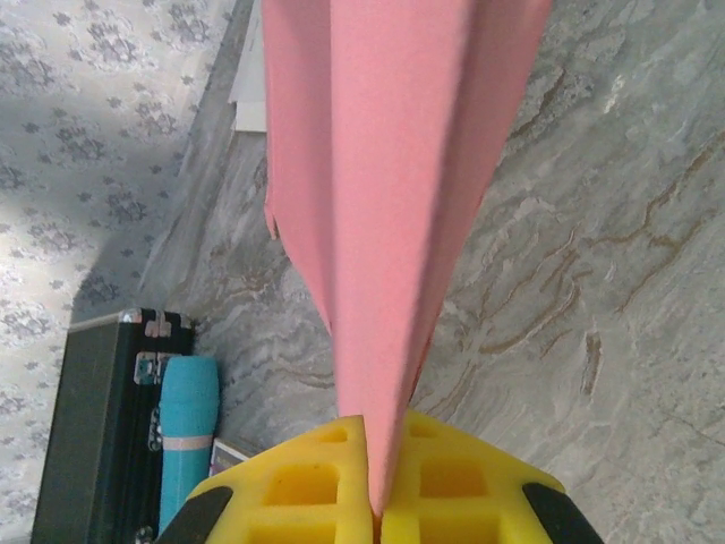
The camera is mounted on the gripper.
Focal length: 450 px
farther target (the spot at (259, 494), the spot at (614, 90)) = The spot at (614, 90)
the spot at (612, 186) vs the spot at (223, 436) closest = The spot at (612, 186)
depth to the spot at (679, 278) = 6.2 inches
